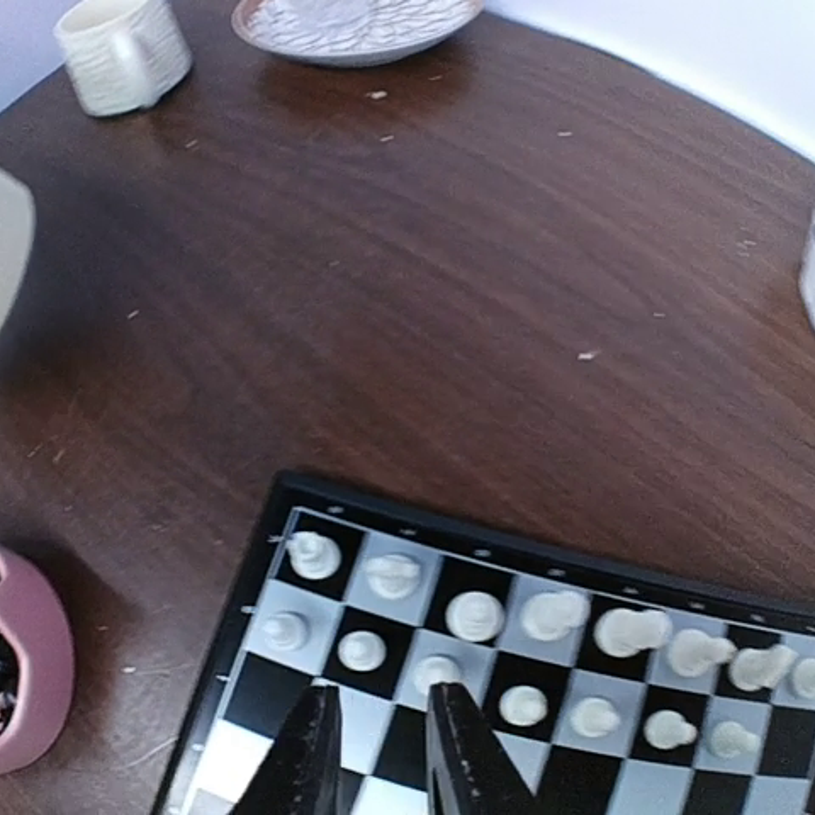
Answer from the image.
**I'm aiming for the white pawn @ (554,615): left or right from here?**
Going by the photo, right.

**After going 20 centimeters forward, am I still short of the white pawn @ (554,615)?**
no

**Which direction, up or down in its own view, must the hand go to point right at the black-and-white chequered board @ (613,773)?**
Should be down.

**In the photo, does the black-and-white chequered board @ (613,773) appear to the left of the hand?**
no

